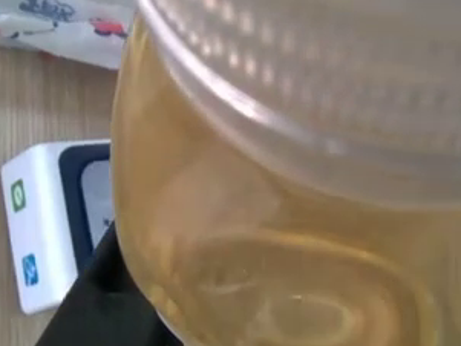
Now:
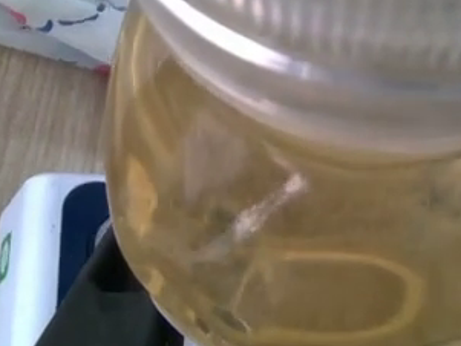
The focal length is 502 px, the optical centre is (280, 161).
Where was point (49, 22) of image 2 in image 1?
[16, 32]
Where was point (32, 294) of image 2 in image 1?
[52, 215]
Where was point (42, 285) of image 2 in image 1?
[56, 210]
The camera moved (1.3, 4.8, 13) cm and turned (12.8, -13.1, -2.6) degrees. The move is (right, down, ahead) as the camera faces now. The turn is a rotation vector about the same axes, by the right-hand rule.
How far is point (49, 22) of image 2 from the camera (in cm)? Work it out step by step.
In image 1: (16, 32)
Lens distortion: small
With the camera's turn undone = (16, 32) rotated by (-12.8, 13.1, 2.6) degrees = (158, 145)
Shift in y = 145 - 22 = 123 px
Pixels from centre = 145 - 161 = -16 px
Depth = (focal length * move down - pixels from centre * move ahead) / shift = (502 * 4.8 - (-16) * 13) / 123 = (2409.6 - (-208)) / 123 = 2617.6 / 123 = 21.3 cm
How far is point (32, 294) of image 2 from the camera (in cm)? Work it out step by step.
In image 1: (52, 215)
Lens distortion: small
With the camera's turn undone = (52, 215) rotated by (-12.8, 13.1, 2.6) degrees = (168, 317)
Shift in x = 168 - 32 = 136 px
Pixels from centre = 168 - 280 = -112 px
Depth = (focal length * move right - pixels from centre * move ahead) / shift = (502 * 1.3 - (-112) * 13) / 136 = (652.6 - (-1456)) / 136 = 2108.6 / 136 = 15.5 cm
